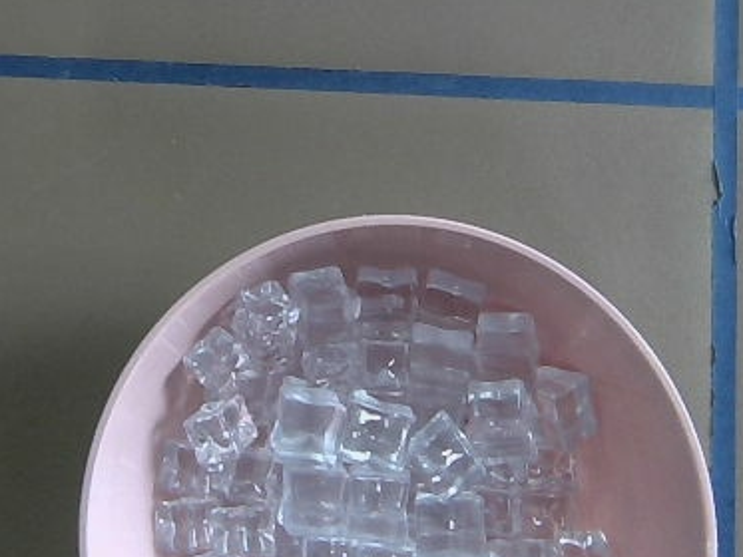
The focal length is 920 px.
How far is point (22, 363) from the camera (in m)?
0.40
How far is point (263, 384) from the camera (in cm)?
34.4
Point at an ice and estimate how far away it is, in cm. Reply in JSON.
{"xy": [218, 428], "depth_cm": 34.1}
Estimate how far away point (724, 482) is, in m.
0.38
